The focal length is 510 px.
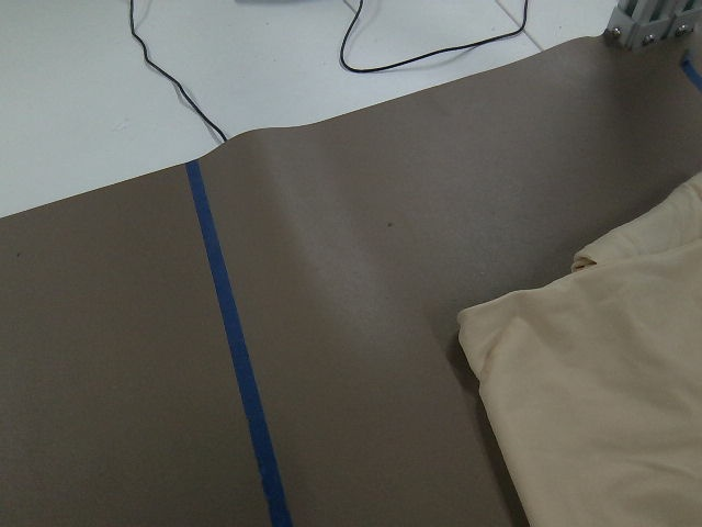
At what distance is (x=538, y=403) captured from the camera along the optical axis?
0.282 metres

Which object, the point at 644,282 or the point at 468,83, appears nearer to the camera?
the point at 644,282

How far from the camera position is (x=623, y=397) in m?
0.280

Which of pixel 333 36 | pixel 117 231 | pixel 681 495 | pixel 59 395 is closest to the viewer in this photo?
pixel 681 495

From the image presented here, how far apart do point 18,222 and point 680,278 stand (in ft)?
1.501

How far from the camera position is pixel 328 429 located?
0.928 feet

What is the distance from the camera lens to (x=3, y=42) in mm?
684

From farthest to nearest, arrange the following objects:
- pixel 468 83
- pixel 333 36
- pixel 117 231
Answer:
pixel 333 36 → pixel 468 83 → pixel 117 231

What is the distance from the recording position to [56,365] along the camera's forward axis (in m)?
0.316

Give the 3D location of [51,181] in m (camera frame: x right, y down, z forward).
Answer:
(-0.320, -0.090, 0.542)

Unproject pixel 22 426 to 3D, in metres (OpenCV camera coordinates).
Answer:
(-0.193, 0.094, 0.297)

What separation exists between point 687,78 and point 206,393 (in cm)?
43.2

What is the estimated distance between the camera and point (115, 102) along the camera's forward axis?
60.2 centimetres

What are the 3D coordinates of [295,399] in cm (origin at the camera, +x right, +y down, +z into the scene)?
(-3.2, 7.6, 29.3)

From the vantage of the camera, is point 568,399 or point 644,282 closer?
point 568,399

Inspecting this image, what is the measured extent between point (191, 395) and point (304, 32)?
51.0 centimetres

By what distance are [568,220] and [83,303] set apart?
32.9 centimetres

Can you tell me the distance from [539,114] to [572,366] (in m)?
0.205

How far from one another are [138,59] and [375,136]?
1.341 feet

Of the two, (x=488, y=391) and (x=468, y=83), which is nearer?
(x=488, y=391)

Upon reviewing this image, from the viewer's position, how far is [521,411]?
0.281 m

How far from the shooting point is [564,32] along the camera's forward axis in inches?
24.18

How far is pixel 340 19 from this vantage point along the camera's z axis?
0.656 m
